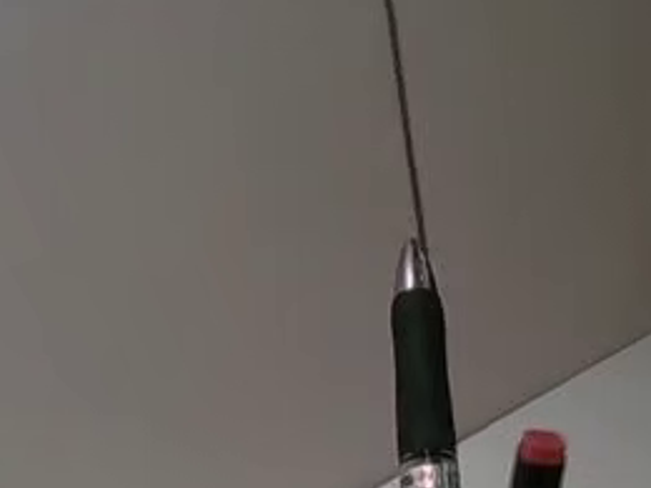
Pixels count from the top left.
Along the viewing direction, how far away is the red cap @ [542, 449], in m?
0.270
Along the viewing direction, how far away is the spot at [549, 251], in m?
0.635
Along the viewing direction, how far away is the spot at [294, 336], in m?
0.523
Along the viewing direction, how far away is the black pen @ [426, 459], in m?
0.169
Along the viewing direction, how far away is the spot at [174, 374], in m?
0.482
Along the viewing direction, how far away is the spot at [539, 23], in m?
0.594
